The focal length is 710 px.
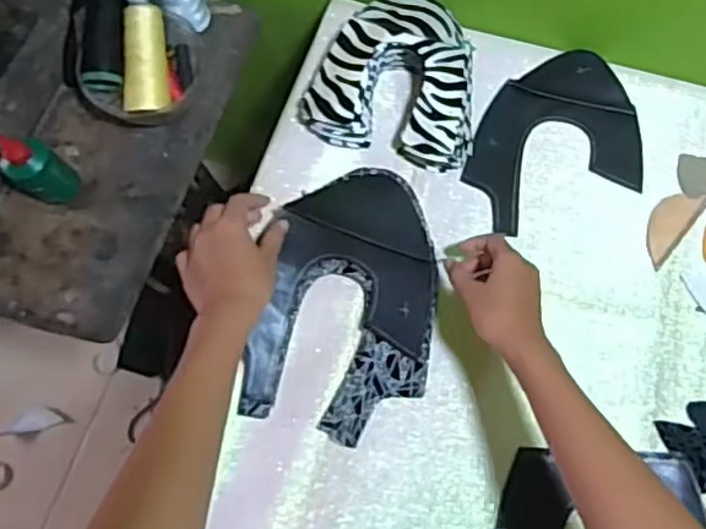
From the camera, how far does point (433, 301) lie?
2.200 feet

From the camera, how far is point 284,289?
686 millimetres

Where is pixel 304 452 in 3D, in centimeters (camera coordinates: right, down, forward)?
(-3.7, 16.0, 67.8)

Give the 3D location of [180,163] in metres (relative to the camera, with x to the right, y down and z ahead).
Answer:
(-0.176, -0.110, 0.776)

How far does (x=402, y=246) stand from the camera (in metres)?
0.674

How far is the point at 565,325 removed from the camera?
680 millimetres

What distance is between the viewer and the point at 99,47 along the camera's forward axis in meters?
0.725

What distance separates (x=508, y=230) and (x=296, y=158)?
232mm

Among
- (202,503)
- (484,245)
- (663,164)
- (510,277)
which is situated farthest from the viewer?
(663,164)

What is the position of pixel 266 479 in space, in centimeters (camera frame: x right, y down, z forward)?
(-6.8, 18.0, 67.7)

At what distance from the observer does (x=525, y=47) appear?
2.483ft

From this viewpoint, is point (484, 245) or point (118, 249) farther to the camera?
point (118, 249)

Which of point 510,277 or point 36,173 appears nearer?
point 510,277

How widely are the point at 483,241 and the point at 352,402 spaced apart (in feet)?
0.611

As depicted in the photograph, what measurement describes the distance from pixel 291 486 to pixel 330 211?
240 mm

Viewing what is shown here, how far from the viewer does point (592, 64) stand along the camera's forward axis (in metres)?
0.726

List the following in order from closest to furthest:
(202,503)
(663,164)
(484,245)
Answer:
(202,503)
(484,245)
(663,164)

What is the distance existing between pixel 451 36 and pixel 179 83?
0.297m

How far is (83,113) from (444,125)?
0.394 metres

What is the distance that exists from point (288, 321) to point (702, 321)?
0.390 meters

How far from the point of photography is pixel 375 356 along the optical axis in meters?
0.683

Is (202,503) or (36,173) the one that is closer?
(202,503)

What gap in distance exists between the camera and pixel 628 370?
66.0 centimetres
